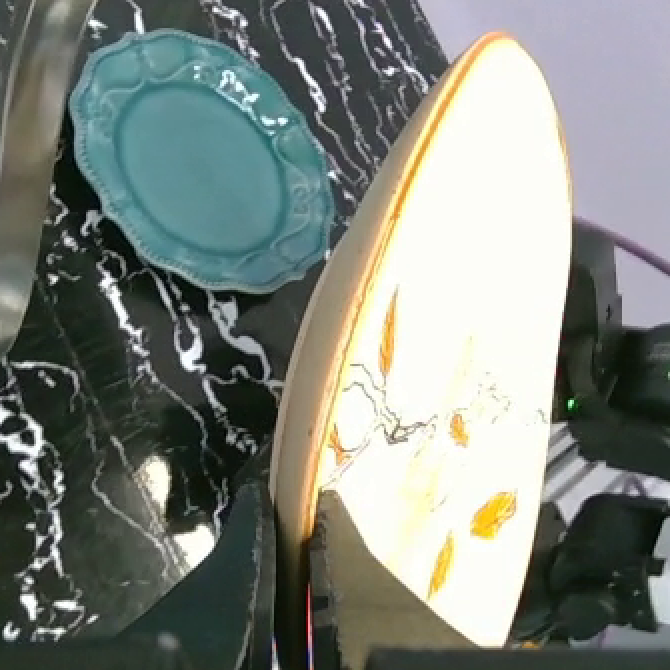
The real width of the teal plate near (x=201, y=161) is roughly 8.0 in.
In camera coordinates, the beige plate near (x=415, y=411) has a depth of 8.2 in.
